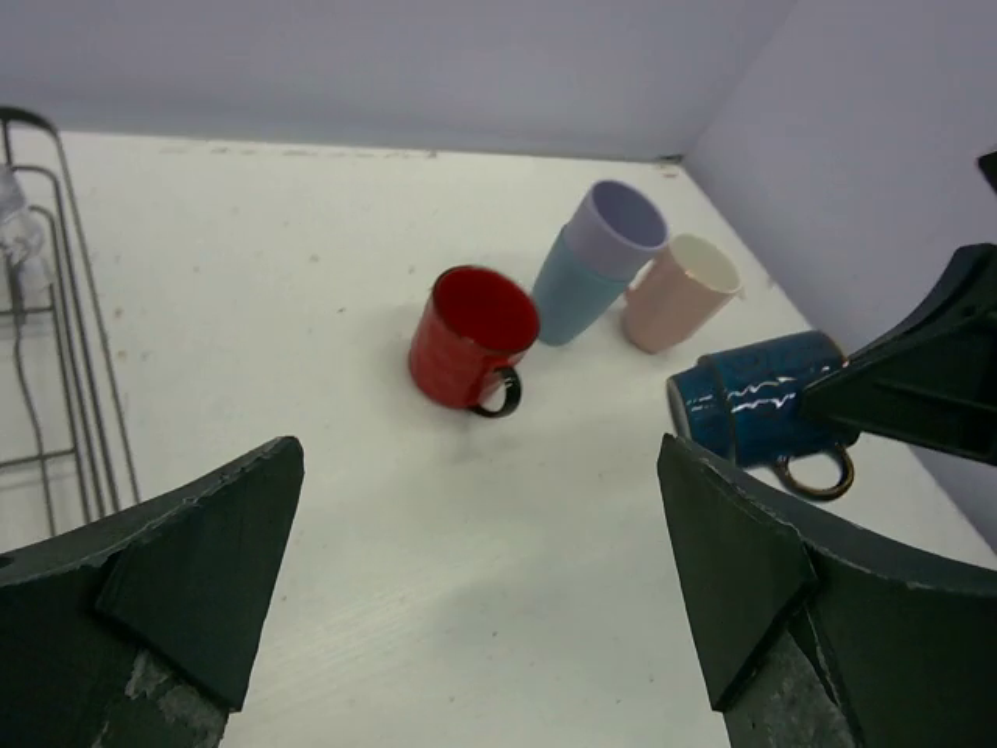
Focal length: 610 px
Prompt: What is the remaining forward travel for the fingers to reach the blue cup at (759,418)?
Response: about 99 millimetres

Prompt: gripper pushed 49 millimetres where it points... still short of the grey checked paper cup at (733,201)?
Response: not in this picture

